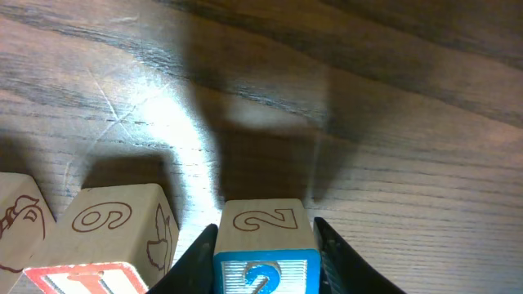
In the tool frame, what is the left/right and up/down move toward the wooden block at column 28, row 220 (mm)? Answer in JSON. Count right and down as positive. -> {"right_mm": -78, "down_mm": -11}
